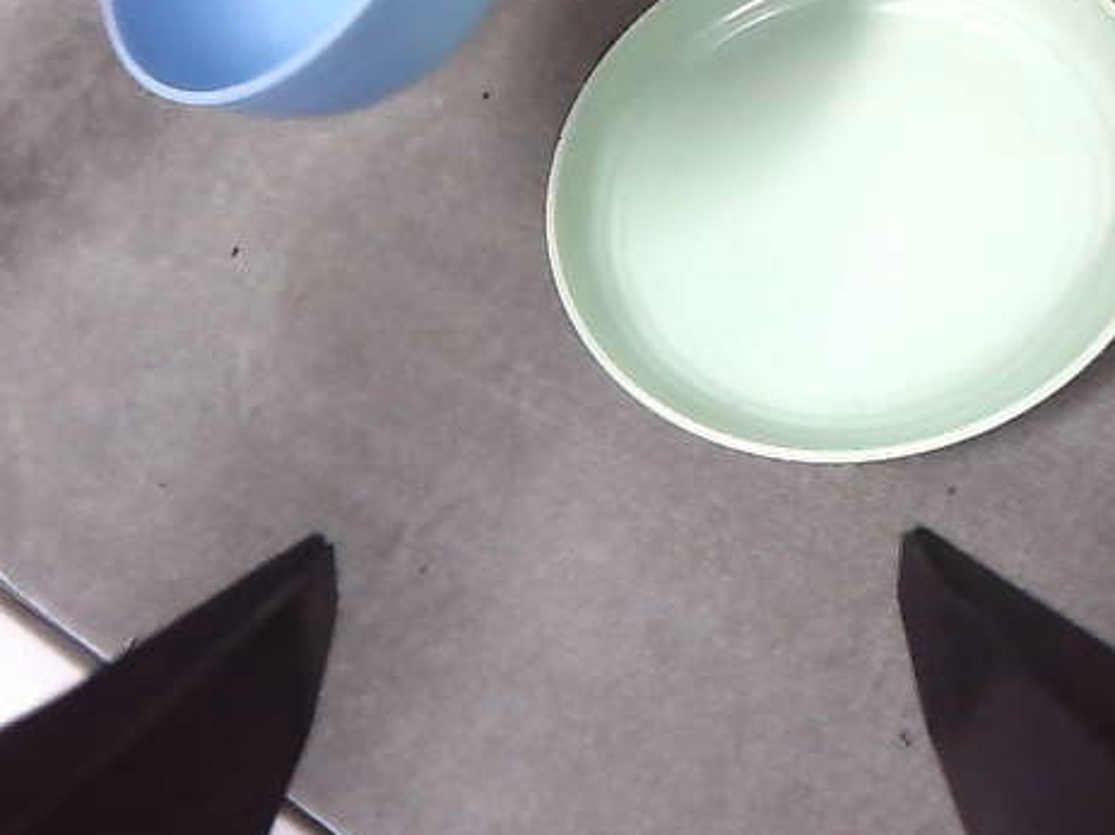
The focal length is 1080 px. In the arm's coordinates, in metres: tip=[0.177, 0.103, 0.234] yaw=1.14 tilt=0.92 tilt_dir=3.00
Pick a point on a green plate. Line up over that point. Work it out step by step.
Green plate: pixel (868, 179)
Spot straight below the gripper: (879, 769)
Offset right in the image ≈ 0.018 m
Offset up in the image ≈ 0.184 m
Image right, in the arm's axes = (cos(yaw), sin(yaw)) = (cos(1.14), sin(1.14)) = (0.418, 0.909)
Image up, in the arm's axes = (-sin(yaw), cos(yaw)) = (-0.909, 0.418)
Move = offset right × image right + offset up × image up = 0.018 × (0.418, 0.909) + 0.184 × (-0.909, 0.418) = (-0.160, 0.093) m
New position = tip + move = (0.177, 0.103) + (-0.160, 0.093) = (0.017, 0.196) m
Length of the move = √((-0.160)² + 0.093²) = 0.185 m
Lined up already (within 0.02 m)? 0.185 ≥ 0.02, so no
